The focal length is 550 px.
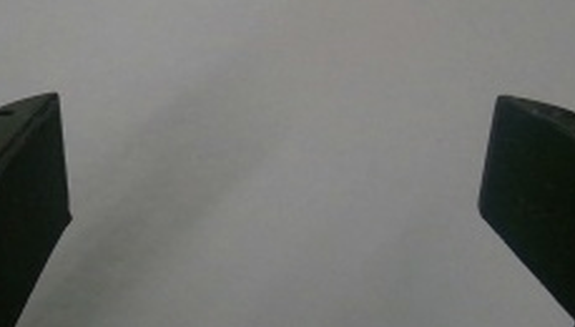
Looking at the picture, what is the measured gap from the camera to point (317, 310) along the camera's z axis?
158 mm

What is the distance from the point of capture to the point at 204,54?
0.169 meters

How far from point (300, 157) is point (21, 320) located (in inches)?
3.53

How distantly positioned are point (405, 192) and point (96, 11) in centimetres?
11.3

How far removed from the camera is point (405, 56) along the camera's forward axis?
201 millimetres

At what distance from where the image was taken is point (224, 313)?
147 mm

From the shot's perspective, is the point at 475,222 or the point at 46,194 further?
the point at 475,222

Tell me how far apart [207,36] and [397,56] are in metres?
0.071

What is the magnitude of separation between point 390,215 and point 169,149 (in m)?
0.072

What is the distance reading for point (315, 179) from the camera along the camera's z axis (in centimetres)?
17.1

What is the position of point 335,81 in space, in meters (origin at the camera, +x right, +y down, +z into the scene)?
(0.015, -0.028, 0.185)

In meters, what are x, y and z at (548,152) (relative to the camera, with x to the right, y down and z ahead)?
(0.041, -0.002, 0.092)

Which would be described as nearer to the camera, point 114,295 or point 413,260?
point 114,295

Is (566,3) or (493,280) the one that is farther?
(566,3)

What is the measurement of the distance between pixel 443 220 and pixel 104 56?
119mm

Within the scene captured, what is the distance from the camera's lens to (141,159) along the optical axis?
0.495 feet

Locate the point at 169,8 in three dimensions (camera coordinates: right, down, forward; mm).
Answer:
(-38, -50, 170)

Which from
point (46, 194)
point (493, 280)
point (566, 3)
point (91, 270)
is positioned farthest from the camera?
point (566, 3)

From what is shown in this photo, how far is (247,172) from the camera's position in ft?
0.533

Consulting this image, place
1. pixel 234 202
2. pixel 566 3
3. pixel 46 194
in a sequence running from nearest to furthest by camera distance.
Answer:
pixel 46 194
pixel 234 202
pixel 566 3

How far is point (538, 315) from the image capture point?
0.187 meters

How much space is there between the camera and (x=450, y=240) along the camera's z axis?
183 mm
